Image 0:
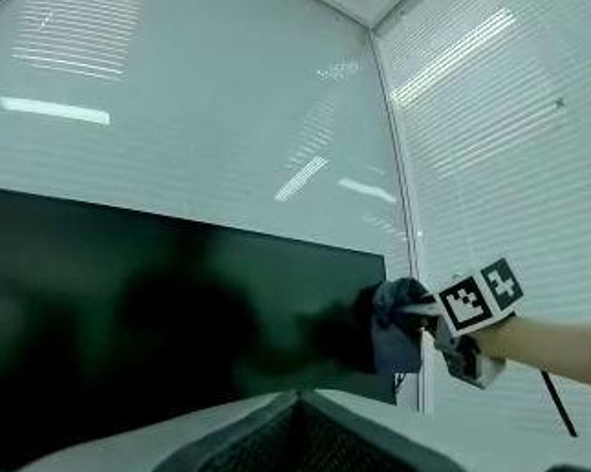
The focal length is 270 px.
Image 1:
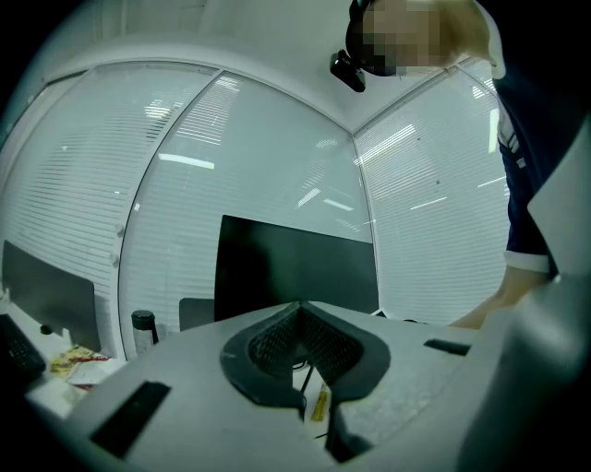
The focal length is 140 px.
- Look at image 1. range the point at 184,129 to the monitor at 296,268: 749 mm
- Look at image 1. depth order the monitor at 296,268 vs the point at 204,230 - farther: the point at 204,230
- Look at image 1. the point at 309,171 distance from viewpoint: 750 mm
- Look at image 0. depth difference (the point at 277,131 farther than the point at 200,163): 128 mm
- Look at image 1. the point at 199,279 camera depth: 388 mm
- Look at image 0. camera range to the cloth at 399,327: 409 mm
